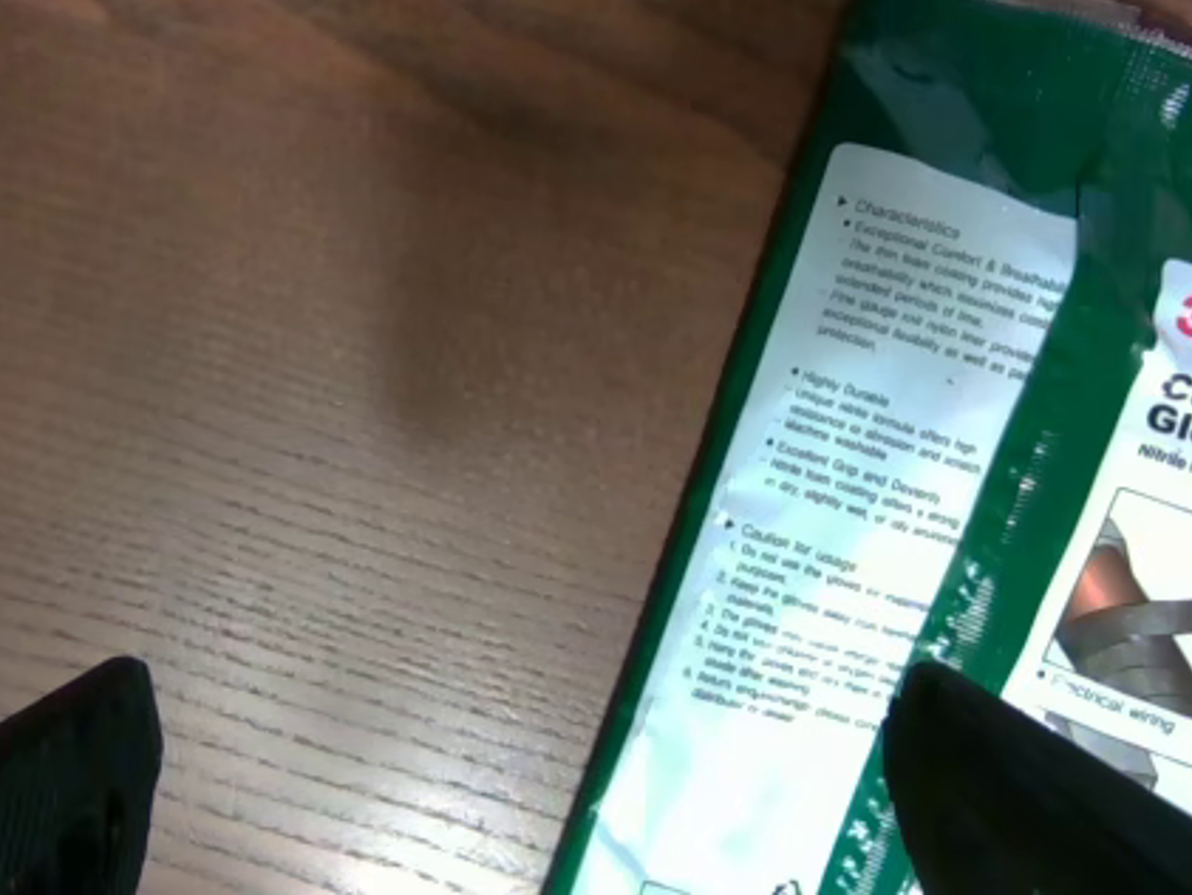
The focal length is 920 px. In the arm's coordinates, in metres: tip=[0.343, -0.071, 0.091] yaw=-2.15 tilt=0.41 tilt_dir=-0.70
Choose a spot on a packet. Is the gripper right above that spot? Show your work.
Packet: pixel (1116, 389)
Where the gripper would land: (488, 519)
Gap right in the picture ≈ 0.122 m
Gap up in the picture ≈ 0.029 m
Picture right, in the arm's axes = (cos(yaw), sin(yaw)) = (cos(-2.15), sin(-2.15)) = (-0.547, -0.837)
Picture up, in the arm's axes = (-sin(yaw), cos(yaw)) = (0.837, -0.547)
Move = gap right × picture right + gap up × picture up = 0.122 × (-0.547, -0.837) + 0.029 × (0.837, -0.547) = (-0.042, -0.118) m
New position = tip + move = (0.343, -0.071) + (-0.042, -0.118) = (0.301, -0.189) m
Distance to move = √((-0.042)² + (-0.118)²) = 0.125 m
Lined up (within 0.02 m)? 0.125 ≥ 0.02, so no
